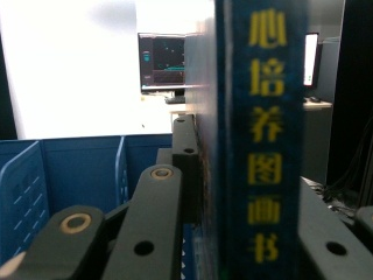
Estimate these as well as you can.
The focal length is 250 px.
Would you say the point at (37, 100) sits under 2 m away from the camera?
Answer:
Yes.
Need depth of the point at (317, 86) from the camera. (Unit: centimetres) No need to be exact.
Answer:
169 cm.
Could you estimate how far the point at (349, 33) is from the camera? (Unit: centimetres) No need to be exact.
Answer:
128 cm.
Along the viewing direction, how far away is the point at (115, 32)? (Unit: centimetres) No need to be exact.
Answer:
142 cm.
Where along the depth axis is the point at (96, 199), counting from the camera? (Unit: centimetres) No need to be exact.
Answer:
28 cm.
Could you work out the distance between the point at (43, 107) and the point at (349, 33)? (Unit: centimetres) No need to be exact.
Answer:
163 cm.
